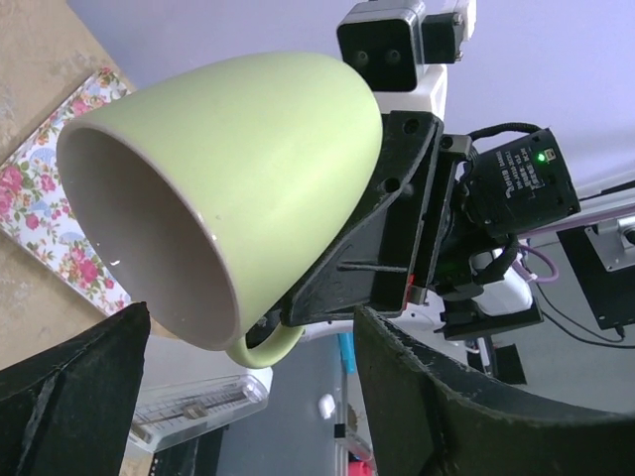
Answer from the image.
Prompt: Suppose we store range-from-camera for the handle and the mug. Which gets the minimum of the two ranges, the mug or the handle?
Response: The mug

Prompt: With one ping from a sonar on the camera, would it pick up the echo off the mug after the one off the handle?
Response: No

